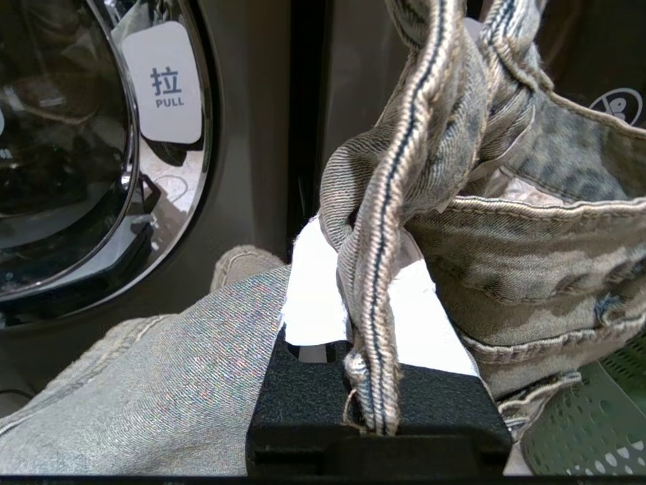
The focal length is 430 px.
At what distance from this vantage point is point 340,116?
1.296 ft

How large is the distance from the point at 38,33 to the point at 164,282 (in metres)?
0.270

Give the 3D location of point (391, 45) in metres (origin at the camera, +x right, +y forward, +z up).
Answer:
(0.052, 0.334, 0.151)

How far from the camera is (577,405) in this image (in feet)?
1.810

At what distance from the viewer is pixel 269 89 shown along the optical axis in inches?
15.12

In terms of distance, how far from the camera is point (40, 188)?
394 millimetres

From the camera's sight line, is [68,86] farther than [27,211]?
No

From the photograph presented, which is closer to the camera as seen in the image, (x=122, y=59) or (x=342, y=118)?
(x=122, y=59)

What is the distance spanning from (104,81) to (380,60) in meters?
0.219

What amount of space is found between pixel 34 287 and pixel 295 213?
289 millimetres

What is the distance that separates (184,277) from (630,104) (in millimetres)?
478

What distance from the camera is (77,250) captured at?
437 mm

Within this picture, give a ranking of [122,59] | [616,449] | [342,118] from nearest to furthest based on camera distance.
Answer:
[122,59], [342,118], [616,449]

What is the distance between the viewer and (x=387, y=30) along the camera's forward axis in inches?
12.98

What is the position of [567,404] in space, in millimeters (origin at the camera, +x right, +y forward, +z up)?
(320, 572, -212)

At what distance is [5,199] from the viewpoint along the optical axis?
39.2cm

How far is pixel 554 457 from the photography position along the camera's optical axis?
2.061 ft

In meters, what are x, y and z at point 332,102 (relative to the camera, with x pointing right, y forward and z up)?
(0.007, 0.389, 0.125)

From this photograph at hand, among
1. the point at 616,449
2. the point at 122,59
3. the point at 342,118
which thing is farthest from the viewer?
the point at 616,449

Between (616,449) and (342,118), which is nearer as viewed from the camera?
(342,118)

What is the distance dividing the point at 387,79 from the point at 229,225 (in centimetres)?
21.9

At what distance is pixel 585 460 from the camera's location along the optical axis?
561 millimetres

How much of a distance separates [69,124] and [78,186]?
6.3 cm
